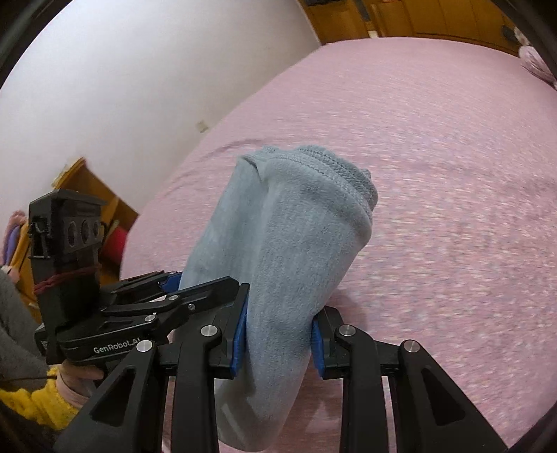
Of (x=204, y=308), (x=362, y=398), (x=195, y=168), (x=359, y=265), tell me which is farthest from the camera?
(x=195, y=168)

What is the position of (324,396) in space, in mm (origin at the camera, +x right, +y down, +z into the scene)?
(39, 145, 142)

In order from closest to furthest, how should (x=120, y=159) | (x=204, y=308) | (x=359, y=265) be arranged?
(x=204, y=308)
(x=359, y=265)
(x=120, y=159)

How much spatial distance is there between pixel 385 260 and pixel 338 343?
15.0cm

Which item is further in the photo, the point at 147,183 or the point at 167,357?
the point at 147,183

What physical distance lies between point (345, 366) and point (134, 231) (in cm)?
60.1

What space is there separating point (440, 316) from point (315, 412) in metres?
0.138

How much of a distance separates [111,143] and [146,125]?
0.943ft

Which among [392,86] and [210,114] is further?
[210,114]

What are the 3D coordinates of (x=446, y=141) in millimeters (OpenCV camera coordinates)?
(254, -131, 236)

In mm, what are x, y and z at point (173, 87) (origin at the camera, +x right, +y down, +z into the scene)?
(-797, -1065, 1261)

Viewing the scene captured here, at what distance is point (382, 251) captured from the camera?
0.659 feet

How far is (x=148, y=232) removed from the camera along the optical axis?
0.451 m

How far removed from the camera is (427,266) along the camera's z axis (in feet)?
0.557

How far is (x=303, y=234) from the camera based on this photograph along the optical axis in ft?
0.293

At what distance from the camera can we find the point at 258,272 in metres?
0.094

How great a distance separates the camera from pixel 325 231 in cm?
8.8

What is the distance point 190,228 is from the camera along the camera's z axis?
373mm

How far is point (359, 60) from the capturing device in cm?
58.9

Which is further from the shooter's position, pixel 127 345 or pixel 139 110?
pixel 139 110

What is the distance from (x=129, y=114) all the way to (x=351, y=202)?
1.642m

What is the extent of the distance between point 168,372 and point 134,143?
5.240ft

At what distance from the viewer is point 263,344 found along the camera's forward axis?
8.4 cm
